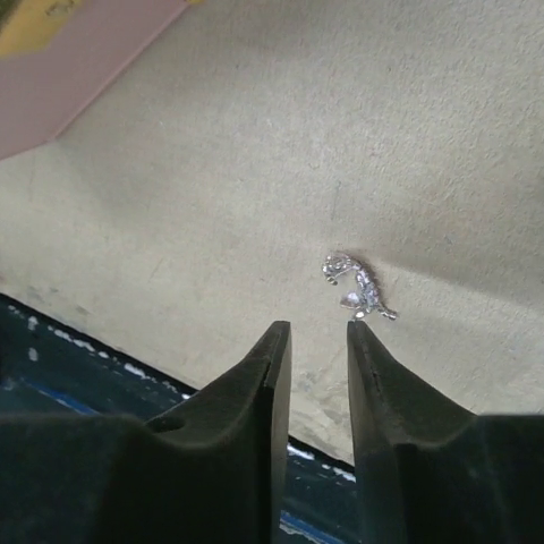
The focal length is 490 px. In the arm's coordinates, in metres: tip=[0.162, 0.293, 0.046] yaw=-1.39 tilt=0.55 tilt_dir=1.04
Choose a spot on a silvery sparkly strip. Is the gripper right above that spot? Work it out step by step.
Silvery sparkly strip: at (363, 300)
Going straight down, the gripper lands at: (363, 273)
Error right in the picture: about 0.001 m
Error up in the picture: about -0.012 m
Picture right, in the arm's axes = (cos(yaw), sin(yaw)) = (cos(-1.39), sin(-1.39)) = (0.180, -0.984)
Picture up, in the arm's axes = (-sin(yaw), cos(yaw)) = (0.984, 0.180)
Move = error right * picture right + error up * picture up = 0.001 * (0.180, -0.984) + (-0.012) * (0.984, 0.180) = (-0.012, -0.003) m
Goal = tip + move = (0.162, 0.293) + (-0.012, -0.003) = (0.150, 0.290) m
Distance to move = sqrt((-0.012)^2 + (-0.003)^2) = 0.012 m
Lined up (within 0.02 m)? 0.012 < 0.02, so yes
